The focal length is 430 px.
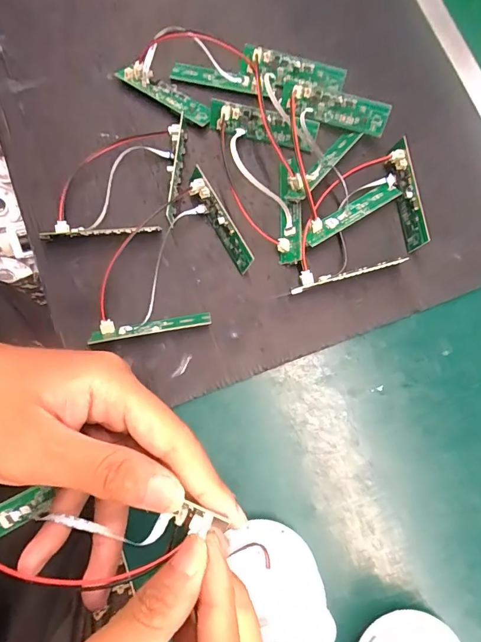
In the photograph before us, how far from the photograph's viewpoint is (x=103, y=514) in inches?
7.61

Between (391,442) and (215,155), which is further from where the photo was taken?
(215,155)

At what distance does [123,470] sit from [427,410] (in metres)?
0.216

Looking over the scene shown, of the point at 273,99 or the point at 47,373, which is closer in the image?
the point at 47,373

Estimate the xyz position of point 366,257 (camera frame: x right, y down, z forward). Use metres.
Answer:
(0.090, -0.045, 0.303)

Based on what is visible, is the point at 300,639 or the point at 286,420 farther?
the point at 286,420

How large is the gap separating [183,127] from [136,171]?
4.7 centimetres

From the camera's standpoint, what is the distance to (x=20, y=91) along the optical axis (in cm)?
33.2

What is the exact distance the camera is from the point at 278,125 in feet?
1.027

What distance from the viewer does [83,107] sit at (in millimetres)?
340

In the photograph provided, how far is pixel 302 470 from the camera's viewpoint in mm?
286

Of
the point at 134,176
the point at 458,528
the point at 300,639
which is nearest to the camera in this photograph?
the point at 300,639

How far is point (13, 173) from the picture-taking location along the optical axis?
1.062 ft

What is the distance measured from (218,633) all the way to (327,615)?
0.326 ft

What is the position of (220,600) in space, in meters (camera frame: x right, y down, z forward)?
(-0.008, 0.103, 0.157)

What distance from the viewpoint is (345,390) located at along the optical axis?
11.71 inches

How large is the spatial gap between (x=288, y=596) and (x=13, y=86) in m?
0.400

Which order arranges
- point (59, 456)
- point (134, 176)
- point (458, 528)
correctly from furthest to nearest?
point (134, 176), point (458, 528), point (59, 456)

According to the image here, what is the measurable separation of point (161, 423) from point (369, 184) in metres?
0.237

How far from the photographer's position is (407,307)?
30.4 centimetres

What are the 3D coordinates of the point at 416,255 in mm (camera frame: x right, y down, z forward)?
(126, -47, 304)

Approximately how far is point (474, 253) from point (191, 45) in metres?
0.260

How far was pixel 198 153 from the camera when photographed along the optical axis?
0.328 metres
